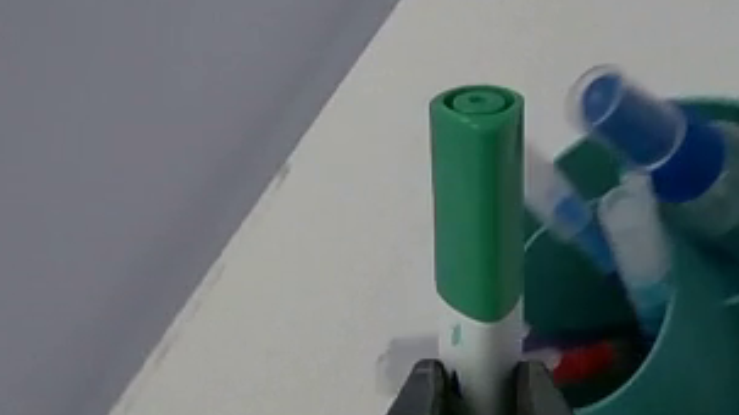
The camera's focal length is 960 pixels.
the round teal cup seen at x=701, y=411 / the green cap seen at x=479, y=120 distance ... 0.16 metres
